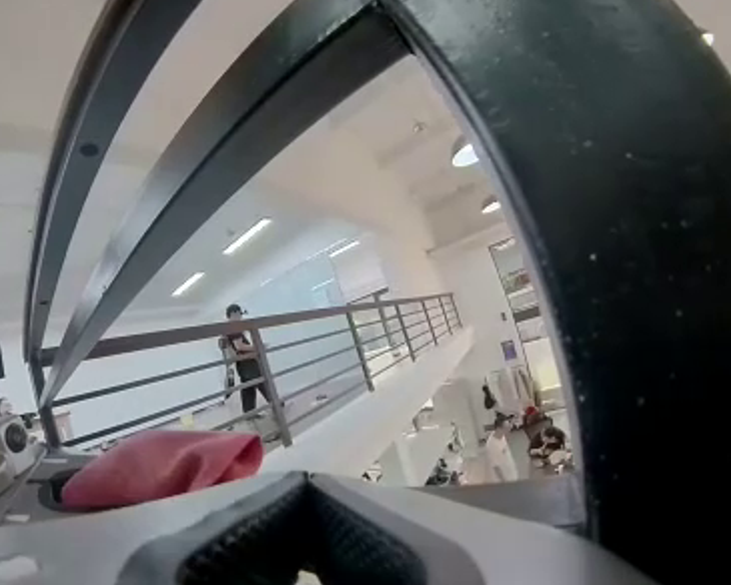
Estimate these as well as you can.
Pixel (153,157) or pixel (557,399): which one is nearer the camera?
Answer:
pixel (153,157)
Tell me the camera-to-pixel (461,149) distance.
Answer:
3.09 meters
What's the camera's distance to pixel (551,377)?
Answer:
6.34 meters
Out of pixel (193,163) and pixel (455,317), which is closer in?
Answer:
pixel (193,163)
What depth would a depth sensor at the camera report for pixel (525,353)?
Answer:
6.57 meters
